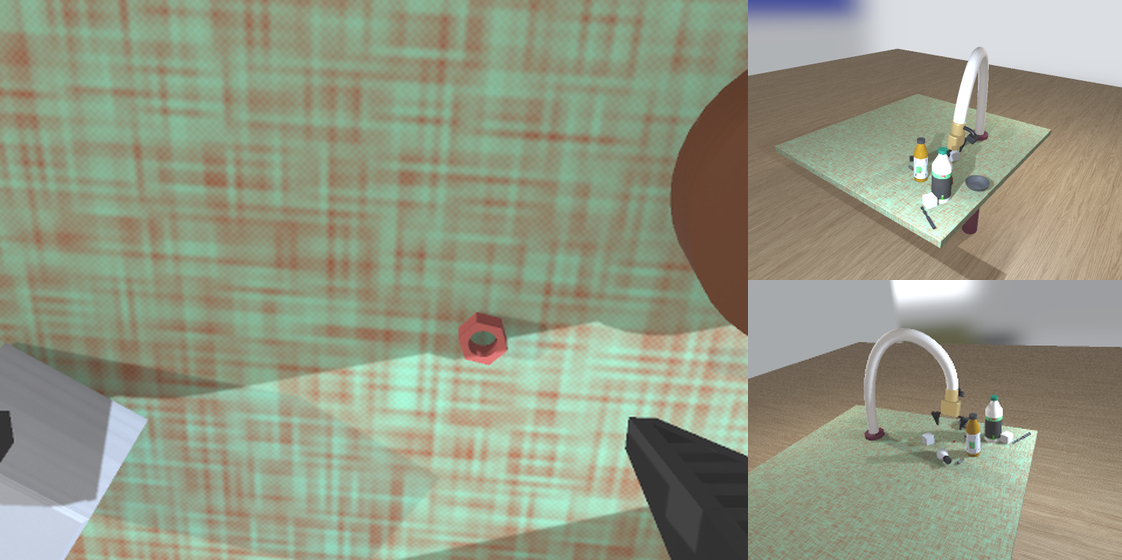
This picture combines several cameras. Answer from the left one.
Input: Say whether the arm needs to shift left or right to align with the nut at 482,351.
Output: right
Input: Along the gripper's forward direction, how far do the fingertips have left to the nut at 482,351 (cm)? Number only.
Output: 5.5
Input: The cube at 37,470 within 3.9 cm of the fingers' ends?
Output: no
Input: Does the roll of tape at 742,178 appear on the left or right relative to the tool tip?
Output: right
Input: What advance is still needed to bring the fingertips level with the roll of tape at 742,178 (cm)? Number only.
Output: 2.9
